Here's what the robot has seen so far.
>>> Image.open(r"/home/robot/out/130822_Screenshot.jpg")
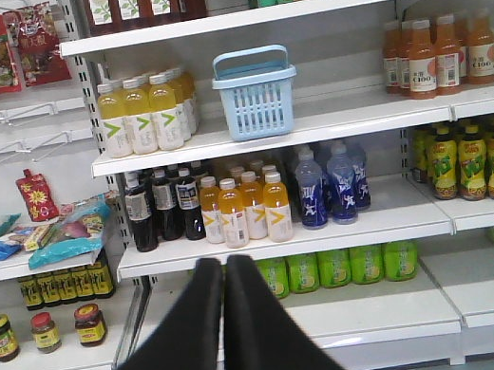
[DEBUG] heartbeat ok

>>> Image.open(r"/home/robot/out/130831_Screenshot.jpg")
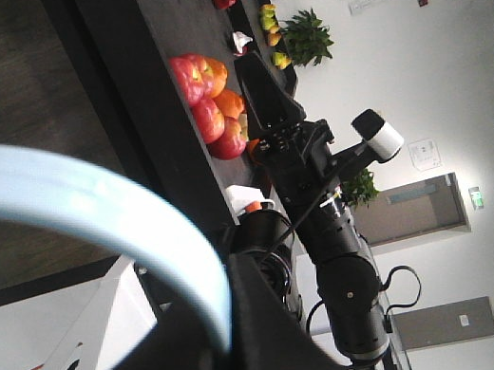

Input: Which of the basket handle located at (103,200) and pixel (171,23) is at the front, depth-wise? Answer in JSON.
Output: {"answer": "basket handle located at (103,200)"}
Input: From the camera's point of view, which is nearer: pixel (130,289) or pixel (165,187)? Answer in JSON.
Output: {"answer": "pixel (130,289)"}
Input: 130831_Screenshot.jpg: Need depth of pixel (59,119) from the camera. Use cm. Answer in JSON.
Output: {"answer_cm": 90.6}
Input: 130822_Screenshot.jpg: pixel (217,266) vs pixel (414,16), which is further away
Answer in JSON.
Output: {"answer": "pixel (414,16)"}
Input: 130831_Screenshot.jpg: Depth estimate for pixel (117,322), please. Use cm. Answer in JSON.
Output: {"answer_cm": 60.1}
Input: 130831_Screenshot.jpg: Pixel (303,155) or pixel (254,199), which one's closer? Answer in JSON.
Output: {"answer": "pixel (303,155)"}
